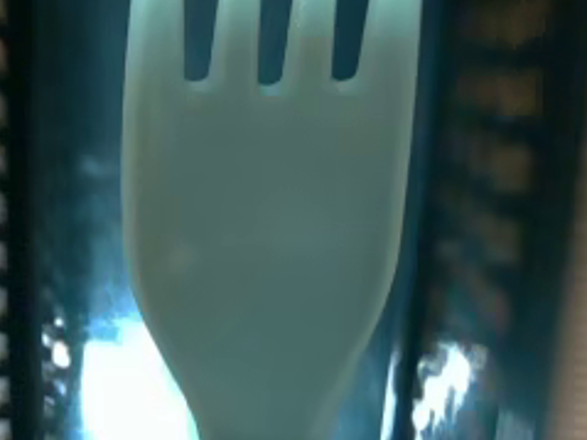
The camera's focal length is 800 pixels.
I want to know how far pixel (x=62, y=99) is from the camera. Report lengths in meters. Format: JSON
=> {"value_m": 0.20}
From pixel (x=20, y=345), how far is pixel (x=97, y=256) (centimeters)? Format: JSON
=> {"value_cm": 3}
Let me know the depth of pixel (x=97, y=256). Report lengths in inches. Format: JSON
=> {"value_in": 8}
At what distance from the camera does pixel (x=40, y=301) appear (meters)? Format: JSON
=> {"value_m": 0.21}
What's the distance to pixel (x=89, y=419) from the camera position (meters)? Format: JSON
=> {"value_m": 0.22}
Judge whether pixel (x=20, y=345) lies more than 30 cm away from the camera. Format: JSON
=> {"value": false}
